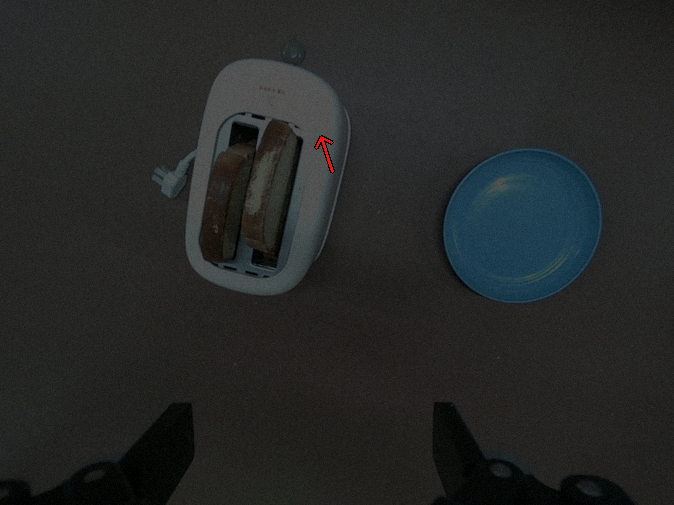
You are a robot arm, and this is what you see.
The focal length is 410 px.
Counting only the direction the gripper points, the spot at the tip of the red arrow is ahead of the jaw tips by 22.3 centimeters.
